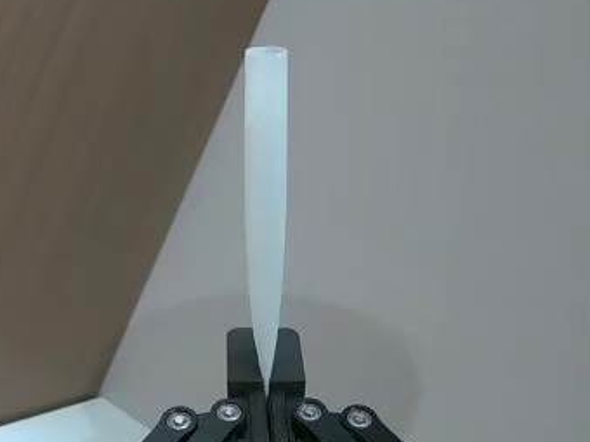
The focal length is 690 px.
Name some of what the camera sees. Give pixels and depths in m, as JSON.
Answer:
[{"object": "straw", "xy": [268, 200], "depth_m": 0.157}]

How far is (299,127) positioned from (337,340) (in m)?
0.236

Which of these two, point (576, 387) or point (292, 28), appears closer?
point (576, 387)

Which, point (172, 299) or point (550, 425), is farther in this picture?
point (172, 299)

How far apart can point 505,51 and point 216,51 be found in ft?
0.979

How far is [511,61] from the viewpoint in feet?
2.242

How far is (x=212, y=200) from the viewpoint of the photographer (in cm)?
79.1

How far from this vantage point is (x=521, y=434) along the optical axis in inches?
26.49

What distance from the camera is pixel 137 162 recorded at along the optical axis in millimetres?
692

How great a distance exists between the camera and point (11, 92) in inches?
19.20

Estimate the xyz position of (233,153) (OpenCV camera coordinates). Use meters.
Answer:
(-0.072, -0.078, 0.786)

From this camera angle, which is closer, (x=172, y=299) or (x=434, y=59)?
(x=434, y=59)

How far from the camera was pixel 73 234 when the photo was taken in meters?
0.642

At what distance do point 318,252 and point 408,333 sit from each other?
12.8cm

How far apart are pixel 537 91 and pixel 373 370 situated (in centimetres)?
32.3

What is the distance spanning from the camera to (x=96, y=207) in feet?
2.158

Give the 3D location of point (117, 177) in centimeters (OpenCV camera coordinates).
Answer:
(-17.7, -4.3, 66.7)

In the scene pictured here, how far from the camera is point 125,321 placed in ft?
2.688
